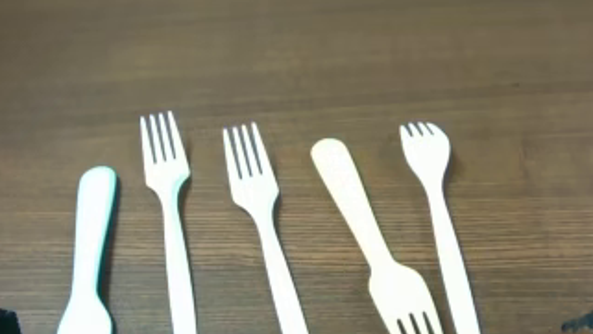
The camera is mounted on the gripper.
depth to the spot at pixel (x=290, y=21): 51.2 centimeters
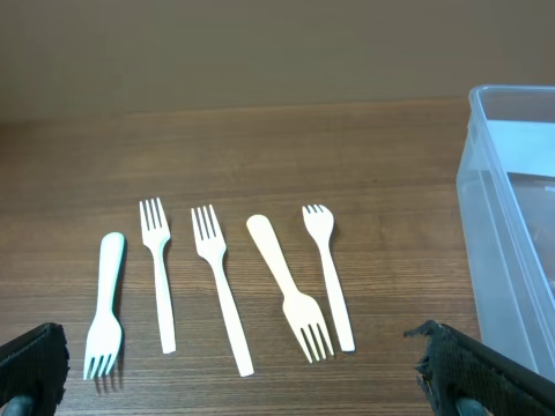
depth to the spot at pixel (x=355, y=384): 24.6 centimeters
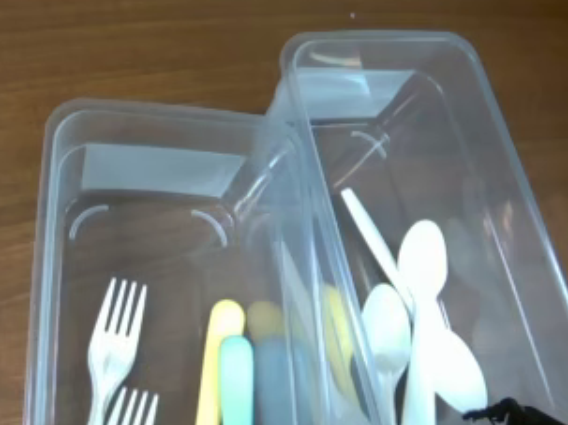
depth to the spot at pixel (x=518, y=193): 37.2 centimeters
